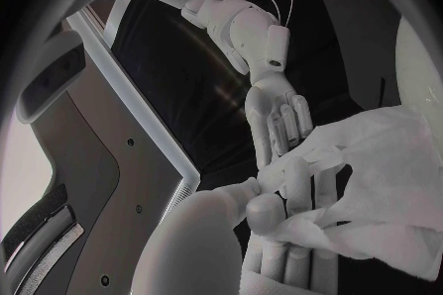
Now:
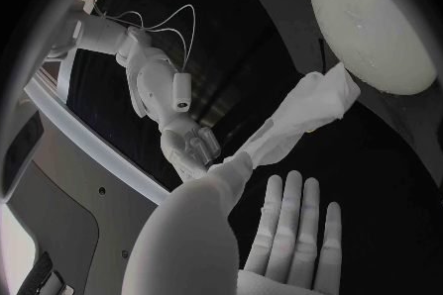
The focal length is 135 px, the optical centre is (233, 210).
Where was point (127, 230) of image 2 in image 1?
[146, 187]
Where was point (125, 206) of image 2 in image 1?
[149, 164]
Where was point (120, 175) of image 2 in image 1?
[151, 133]
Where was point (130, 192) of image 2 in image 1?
[157, 153]
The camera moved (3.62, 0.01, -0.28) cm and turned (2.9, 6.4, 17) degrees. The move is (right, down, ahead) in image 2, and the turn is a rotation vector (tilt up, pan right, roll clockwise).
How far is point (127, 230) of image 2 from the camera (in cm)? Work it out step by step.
Match in image 1: (146, 187)
Lens distortion: too large to triangulate
Estimated depth ≈ 98.6 cm
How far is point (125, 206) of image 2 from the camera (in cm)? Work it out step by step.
Match in image 1: (149, 164)
Lens distortion: too large to triangulate
Estimated depth ≈ 102.8 cm
